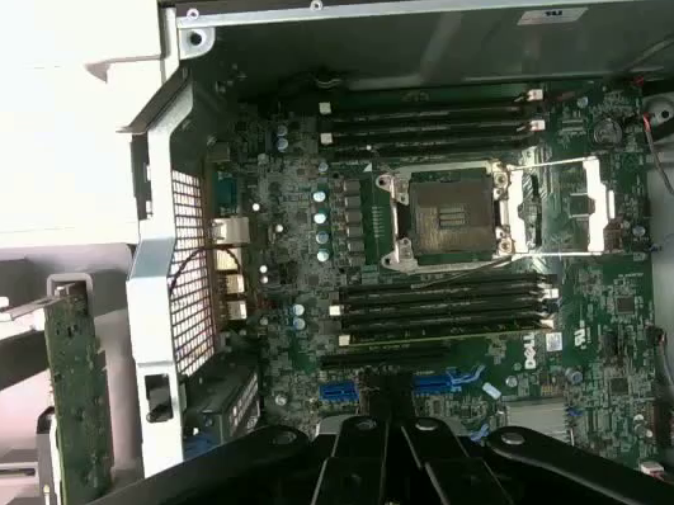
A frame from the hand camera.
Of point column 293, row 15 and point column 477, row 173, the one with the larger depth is point column 477, row 173.
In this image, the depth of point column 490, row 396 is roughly 357 mm.
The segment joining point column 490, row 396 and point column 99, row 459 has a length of 272 mm.
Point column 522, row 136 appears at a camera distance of 342 mm.
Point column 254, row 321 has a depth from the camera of 354 mm.
